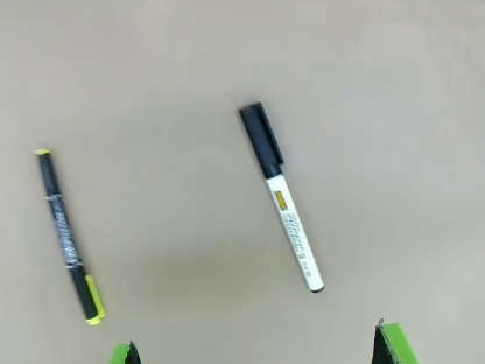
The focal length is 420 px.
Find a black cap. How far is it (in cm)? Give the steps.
Location: (252, 116)
Edges: (249, 106), (277, 175)
Span in the image = √((277 − 249)² + (175 − 106)²) = 74 px
True span ≈ 4.9 cm
Distance = focal length × true span ÷ span in the image = 420 × 4.9 ÷ 74 = 27.8 cm
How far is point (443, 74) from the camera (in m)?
0.265
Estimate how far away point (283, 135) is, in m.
0.278
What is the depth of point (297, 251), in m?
0.289
